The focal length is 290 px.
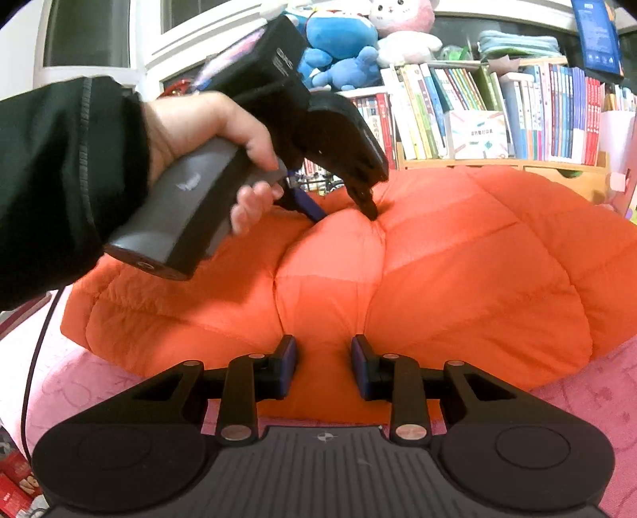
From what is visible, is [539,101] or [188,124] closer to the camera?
[188,124]

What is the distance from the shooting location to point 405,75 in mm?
498

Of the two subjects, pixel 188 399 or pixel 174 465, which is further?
pixel 188 399

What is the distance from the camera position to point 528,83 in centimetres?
39.7

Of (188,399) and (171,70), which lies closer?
(188,399)

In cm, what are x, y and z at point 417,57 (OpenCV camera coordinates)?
(19.2, -44.9, 47.4)

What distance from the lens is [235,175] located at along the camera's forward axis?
0.460 ft

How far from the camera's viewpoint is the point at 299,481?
0.141 feet

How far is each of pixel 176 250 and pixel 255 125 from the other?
7.9 cm

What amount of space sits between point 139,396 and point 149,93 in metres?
1.055

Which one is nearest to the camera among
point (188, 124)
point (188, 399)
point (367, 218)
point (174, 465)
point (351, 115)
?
point (174, 465)

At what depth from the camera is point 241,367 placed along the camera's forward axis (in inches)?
3.37

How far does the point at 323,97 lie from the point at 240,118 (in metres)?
0.063

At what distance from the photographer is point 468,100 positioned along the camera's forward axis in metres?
0.491

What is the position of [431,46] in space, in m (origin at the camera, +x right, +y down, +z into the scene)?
(0.225, -0.483, 0.461)

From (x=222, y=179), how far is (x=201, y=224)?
0.025m

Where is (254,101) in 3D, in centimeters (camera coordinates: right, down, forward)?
(-4.0, -10.1, 14.9)

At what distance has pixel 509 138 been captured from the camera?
0.460 m

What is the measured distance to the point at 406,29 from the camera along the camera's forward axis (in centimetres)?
46.8

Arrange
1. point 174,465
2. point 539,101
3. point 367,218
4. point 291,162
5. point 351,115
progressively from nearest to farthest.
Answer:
point 174,465 → point 351,115 → point 291,162 → point 367,218 → point 539,101

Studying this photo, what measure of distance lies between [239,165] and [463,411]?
14.3 cm

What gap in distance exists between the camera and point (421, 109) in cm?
52.4
